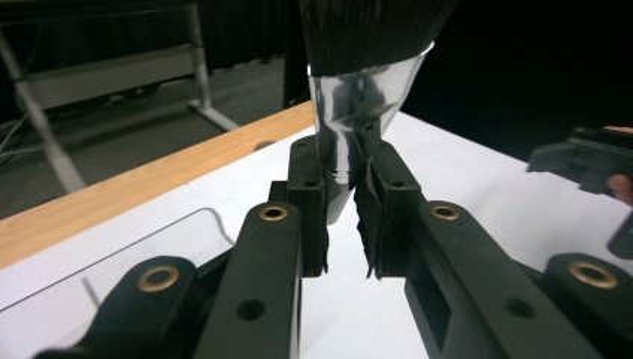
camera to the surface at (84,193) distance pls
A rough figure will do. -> 40cm
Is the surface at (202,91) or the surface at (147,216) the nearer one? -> the surface at (147,216)
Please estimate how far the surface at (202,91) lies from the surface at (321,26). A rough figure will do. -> 187cm
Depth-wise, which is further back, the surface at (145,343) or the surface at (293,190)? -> the surface at (293,190)
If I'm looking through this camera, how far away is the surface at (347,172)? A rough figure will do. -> 10cm
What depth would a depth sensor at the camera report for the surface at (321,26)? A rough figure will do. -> 6cm
